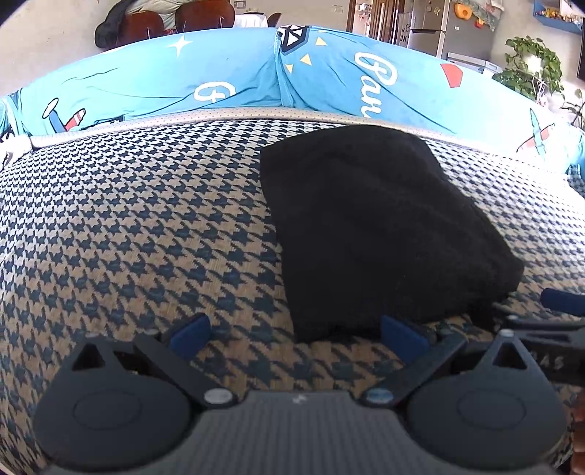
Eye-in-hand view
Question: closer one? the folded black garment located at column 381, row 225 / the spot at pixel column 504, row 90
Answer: The folded black garment located at column 381, row 225

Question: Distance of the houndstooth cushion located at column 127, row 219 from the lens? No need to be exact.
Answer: About 22 cm

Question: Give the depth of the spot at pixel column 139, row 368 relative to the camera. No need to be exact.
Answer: About 7 cm

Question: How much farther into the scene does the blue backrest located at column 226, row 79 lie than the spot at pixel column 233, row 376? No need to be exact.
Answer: About 26 cm

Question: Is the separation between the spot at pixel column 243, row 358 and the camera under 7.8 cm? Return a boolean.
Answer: False

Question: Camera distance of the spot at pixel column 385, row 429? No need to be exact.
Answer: About 5 cm

